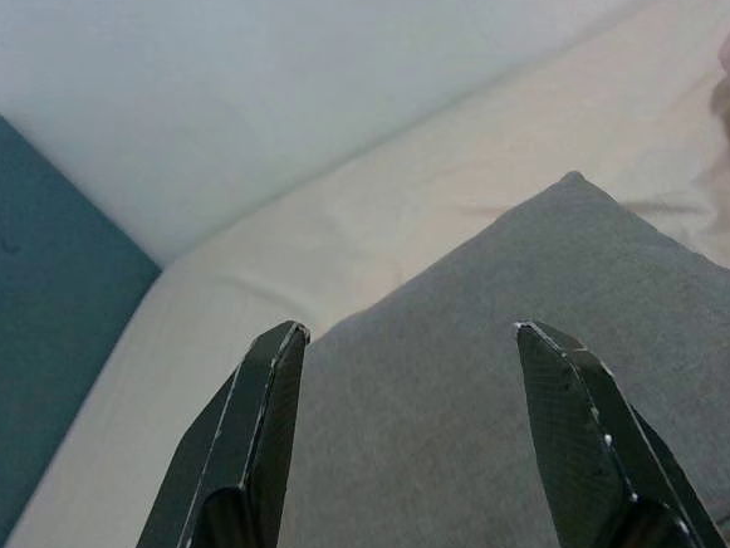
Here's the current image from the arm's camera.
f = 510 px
Which has more distance from the camera: pixel (488, 434) or pixel (235, 84)?
a. pixel (235, 84)
b. pixel (488, 434)
a
What is the Euclidean distance between pixel (235, 84) and pixel (488, 434)?
a. 134.5 cm
b. 79.8 cm
b
Camera-to-pixel (620, 337) range?
a. 12.7 cm
b. 27.1 cm
c. 57.9 cm
b
Which has the larger depth value, pixel (445, 415) or pixel (539, 356)?
a. pixel (539, 356)
b. pixel (445, 415)
b
Checking: how far is pixel (485, 547) from my camera right now?
a. 15.5 cm
b. 36.3 cm
c. 23.7 cm
c
Kindly provide the distance between pixel (539, 356) and pixel (346, 404).
a. 24.0 cm
b. 38.3 cm
c. 61.2 cm
d. 15.0 cm
a
Give me the depth of pixel (346, 404).
a. 32.8 cm
b. 21.4 cm
a
Give the 3D distance separating pixel (620, 337) and pixel (485, 547).
a. 7.5 cm
b. 12.8 cm
b
